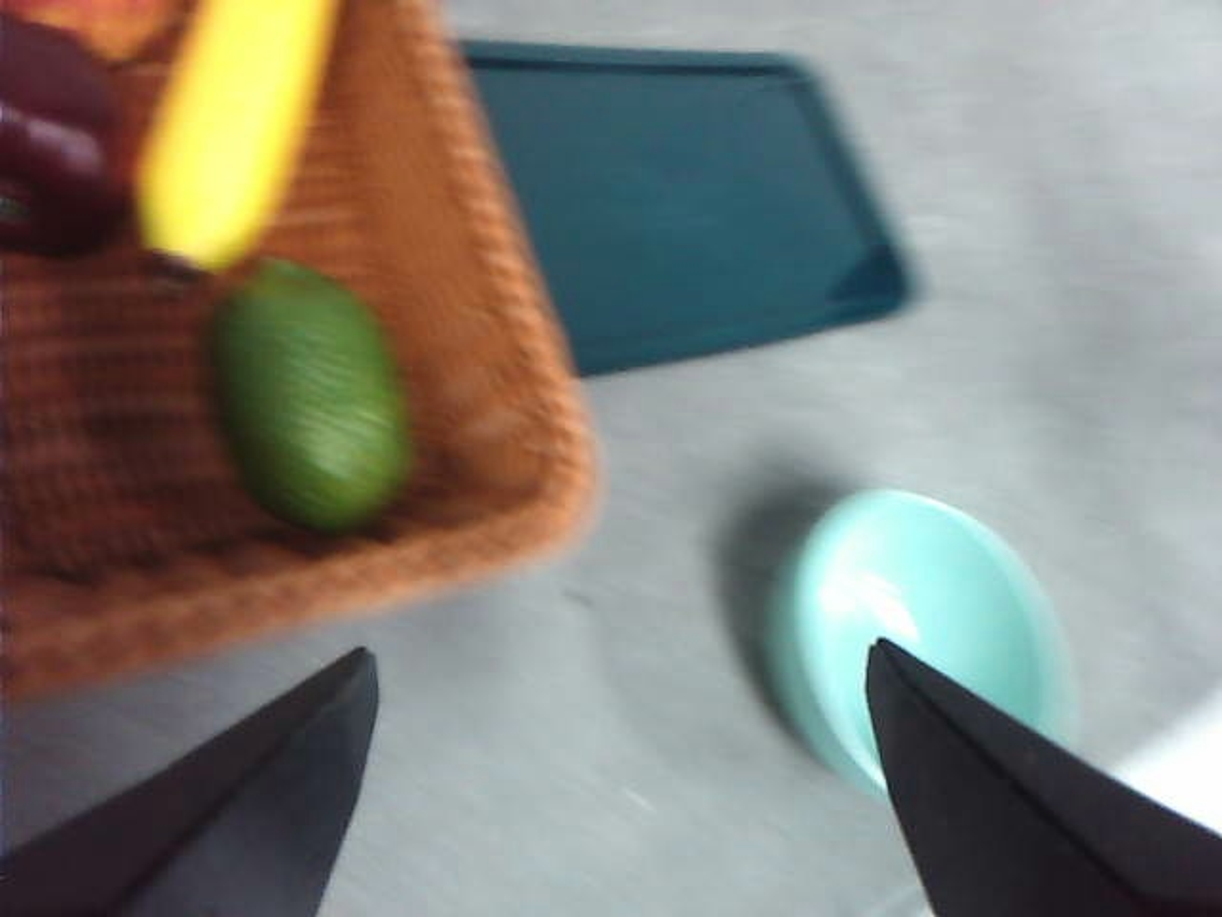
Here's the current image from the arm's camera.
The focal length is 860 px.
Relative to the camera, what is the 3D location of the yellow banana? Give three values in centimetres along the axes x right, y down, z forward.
[-12.8, -10.9, 28.0]
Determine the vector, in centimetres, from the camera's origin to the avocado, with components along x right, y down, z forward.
[-9.1, -1.8, 25.1]
